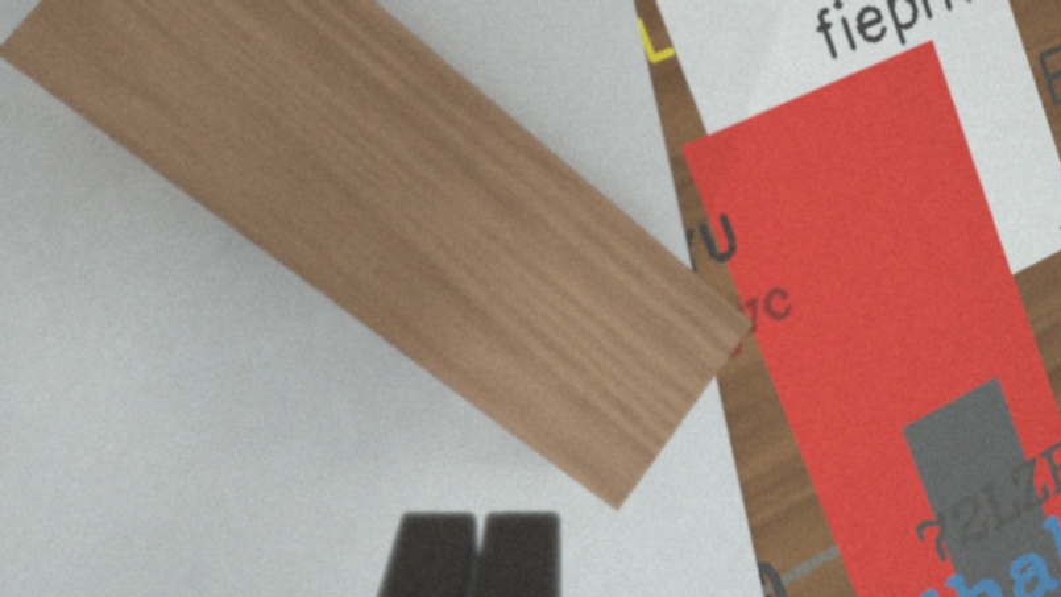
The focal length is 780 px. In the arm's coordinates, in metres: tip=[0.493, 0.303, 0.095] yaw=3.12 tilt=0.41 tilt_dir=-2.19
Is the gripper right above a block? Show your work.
Block: at (405, 210)
Going straight down, the gripper lands at: (431, 422)
Offset right in the image ≈ -0.007 m
Offset up in the image ≈ 0.043 m
Image right, in the arm's axes = (cos(yaw), sin(yaw)) = (cos(3.12), sin(3.12)) = (-1.000, 0.022)
Image up, in the arm's axes = (-sin(yaw), cos(yaw)) = (-0.022, -1.000)
Move = offset right * image right + offset up * image up = -0.007 * (-1.000, 0.022) + 0.043 * (-0.022, -1.000) = (0.006, -0.043) m
Goal = tip + move = (0.493, 0.303) + (0.006, -0.043) = (0.499, 0.260) m
Length of the move = sqrt(0.006^2 + (-0.043)^2) = 0.043 m
Lined up (within 0.02 m)? 0.043 >= 0.02, so no
